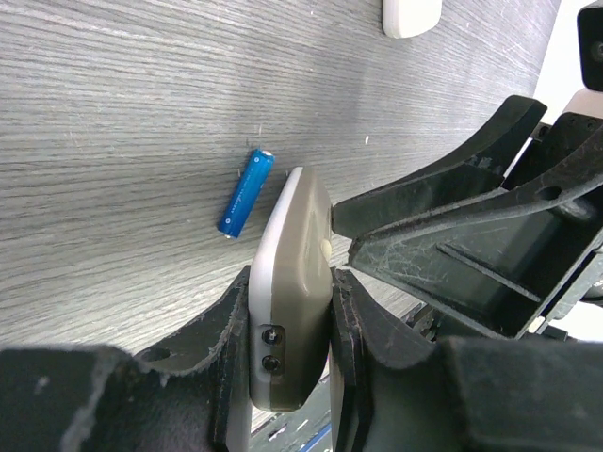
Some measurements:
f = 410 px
Pixel (323, 338) has a depth from the camera of 10.8 cm.
The estimated depth of pixel (375, 252) from the camera is 16.3 cm.
Weighing pixel (467, 57) against pixel (452, 266) for camera distance, the nearer is pixel (452, 266).
With pixel (475, 289) set to zero depth, pixel (244, 248) sits at 3.0 cm.
From the viewpoint of this photo, pixel (492, 97) is 46.9 cm away.
